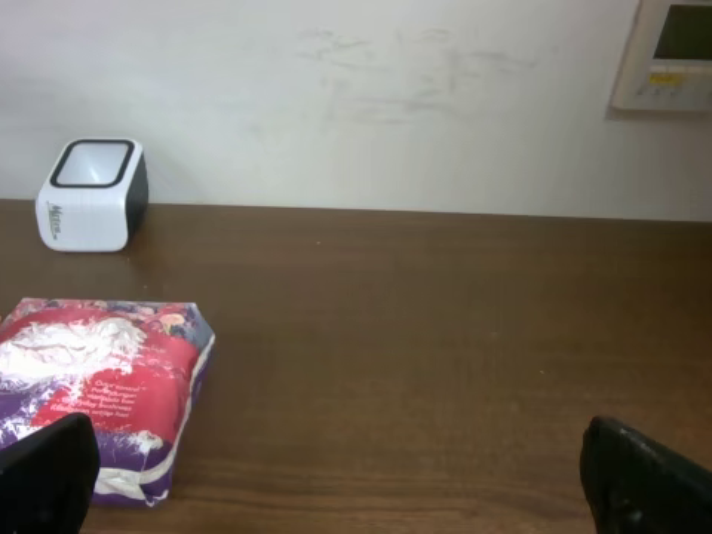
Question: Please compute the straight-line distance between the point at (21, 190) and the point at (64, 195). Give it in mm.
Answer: 196 mm.

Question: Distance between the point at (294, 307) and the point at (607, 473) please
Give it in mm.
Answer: 356 mm.

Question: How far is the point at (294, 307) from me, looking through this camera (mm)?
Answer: 429 mm.

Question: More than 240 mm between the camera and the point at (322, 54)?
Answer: Yes.

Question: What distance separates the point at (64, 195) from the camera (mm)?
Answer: 469 mm.

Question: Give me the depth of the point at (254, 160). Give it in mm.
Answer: 597 mm.

